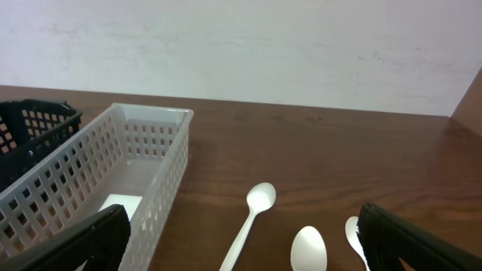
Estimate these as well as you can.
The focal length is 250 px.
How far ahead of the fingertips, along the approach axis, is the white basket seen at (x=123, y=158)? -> Approx. 0.261 metres.
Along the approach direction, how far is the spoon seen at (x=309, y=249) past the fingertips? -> Approx. 0.119 metres.
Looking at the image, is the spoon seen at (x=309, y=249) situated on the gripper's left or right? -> Right.
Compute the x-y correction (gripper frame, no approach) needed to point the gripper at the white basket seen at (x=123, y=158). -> 0.184 metres to the left; 0.123 metres down.
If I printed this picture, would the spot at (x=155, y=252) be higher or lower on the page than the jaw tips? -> Lower.
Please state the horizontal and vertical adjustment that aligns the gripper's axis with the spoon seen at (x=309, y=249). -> 0.077 metres to the right; 0.155 metres down.
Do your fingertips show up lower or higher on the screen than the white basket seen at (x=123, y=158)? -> Lower.
